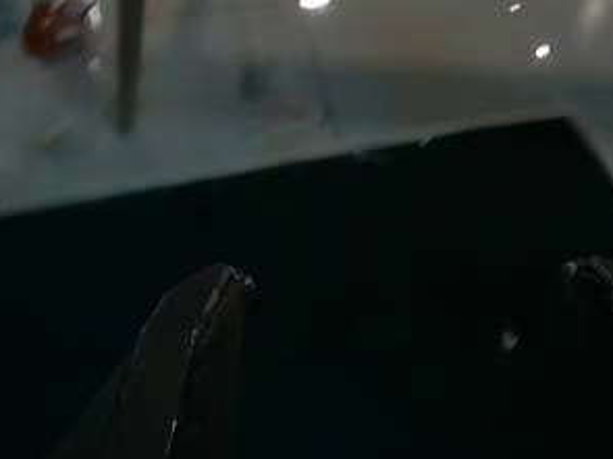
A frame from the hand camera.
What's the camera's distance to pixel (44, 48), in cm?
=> 134.9 cm
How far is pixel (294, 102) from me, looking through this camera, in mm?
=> 1251 mm
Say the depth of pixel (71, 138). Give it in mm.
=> 1214 mm
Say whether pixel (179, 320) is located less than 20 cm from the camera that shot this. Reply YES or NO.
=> YES
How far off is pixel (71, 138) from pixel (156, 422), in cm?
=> 119.0 cm
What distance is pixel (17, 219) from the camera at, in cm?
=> 111.3 cm
